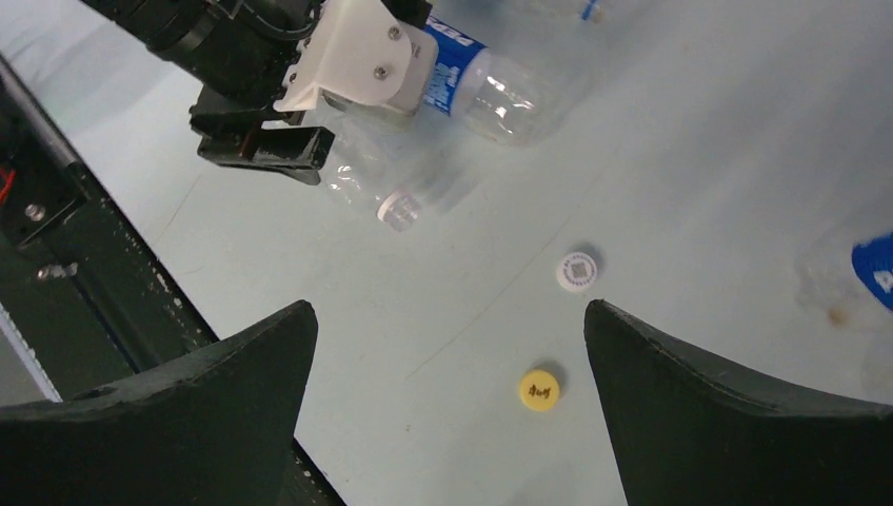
Sweeping your eyes across the image from left to right, which do you reach first, the bottle @ <854, 263> or the yellow cap @ <537, 389>?
The yellow cap
Which way would a fan aimed from the bottle @ <854, 263> at the white cap @ <578, 269> push the air, right or left as seen by the camera?
Left
